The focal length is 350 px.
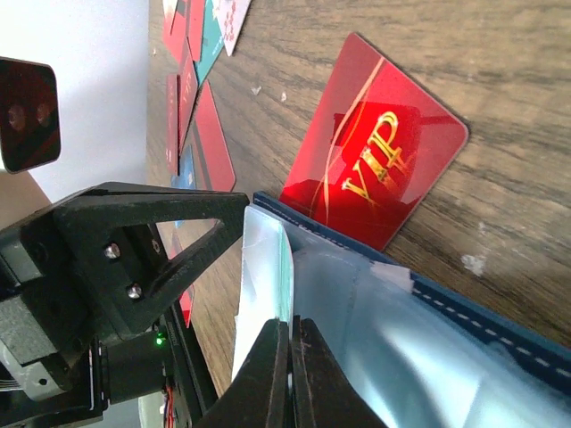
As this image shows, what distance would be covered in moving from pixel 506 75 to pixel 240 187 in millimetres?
141

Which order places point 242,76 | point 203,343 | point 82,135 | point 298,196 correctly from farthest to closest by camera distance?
1. point 82,135
2. point 203,343
3. point 242,76
4. point 298,196

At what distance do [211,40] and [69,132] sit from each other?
0.39m

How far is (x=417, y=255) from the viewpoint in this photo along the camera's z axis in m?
0.09

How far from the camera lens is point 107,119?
0.52 metres

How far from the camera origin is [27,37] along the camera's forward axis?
43.5cm

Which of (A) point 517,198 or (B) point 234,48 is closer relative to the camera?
(A) point 517,198

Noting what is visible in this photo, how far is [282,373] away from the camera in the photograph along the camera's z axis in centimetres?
6.6

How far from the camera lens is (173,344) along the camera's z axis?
13.79 inches

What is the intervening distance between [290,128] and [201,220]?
0.15 m

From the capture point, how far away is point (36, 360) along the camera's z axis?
128 mm

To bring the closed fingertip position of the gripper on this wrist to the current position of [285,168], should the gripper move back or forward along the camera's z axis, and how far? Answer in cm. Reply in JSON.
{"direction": "forward", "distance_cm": 5.0}

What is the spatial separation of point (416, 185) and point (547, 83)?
33 millimetres

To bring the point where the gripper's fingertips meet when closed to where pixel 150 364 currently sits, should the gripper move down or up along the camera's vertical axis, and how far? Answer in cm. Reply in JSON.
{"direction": "down", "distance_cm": 11.3}

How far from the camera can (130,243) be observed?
17.1cm

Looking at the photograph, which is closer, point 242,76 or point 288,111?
point 288,111

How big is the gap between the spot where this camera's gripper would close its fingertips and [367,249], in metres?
0.03

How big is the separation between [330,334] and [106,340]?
109 millimetres

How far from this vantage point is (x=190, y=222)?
0.962 ft

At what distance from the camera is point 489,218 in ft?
0.23

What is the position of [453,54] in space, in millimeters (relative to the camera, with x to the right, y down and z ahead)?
(38, -35, 77)

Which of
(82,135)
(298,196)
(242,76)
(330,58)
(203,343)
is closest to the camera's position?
(330,58)

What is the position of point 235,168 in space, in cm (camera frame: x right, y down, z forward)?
(-2.7, -2.6, 19.5)

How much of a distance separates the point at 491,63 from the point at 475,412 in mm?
70

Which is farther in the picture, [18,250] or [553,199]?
[18,250]

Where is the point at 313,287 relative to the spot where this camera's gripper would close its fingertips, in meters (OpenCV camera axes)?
(0.008, -0.011, 0.014)

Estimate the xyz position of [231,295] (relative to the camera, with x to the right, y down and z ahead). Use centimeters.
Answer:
(-3.2, 5.0, 21.4)
